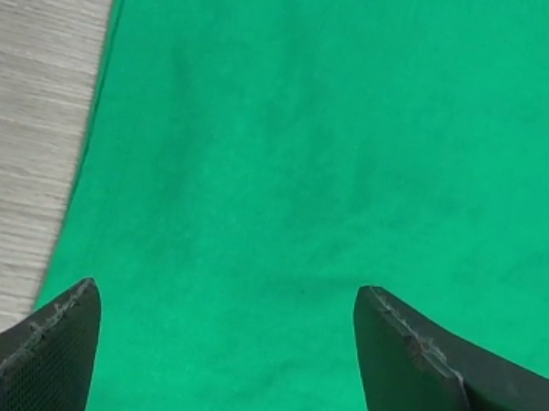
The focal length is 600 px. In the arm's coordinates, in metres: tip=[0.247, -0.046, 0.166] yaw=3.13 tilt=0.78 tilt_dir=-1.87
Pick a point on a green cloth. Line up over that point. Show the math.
Green cloth: at (385, 71)
Going straight down, the gripper lands at: (151, 214)
Gap right in the picture ≈ 0.123 m
Gap up in the picture ≈ 0.072 m
Picture right, in the arm's axes = (cos(yaw), sin(yaw)) = (cos(3.13), sin(3.13)) = (-1.000, 0.012)
Picture up, in the arm's axes = (-sin(yaw), cos(yaw)) = (-0.012, -1.000)
Move = gap right × picture right + gap up × picture up = 0.123 × (-1.000, 0.012) + 0.072 × (-0.012, -1.000) = (-0.124, -0.071) m
New position = tip + move = (0.247, -0.046) + (-0.124, -0.071) = (0.123, -0.117) m
Length of the move = √((-0.124)² + (-0.071)²) = 0.143 m
Lined up to begin with (within 0.02 m)? 0.143 ≥ 0.02, so no
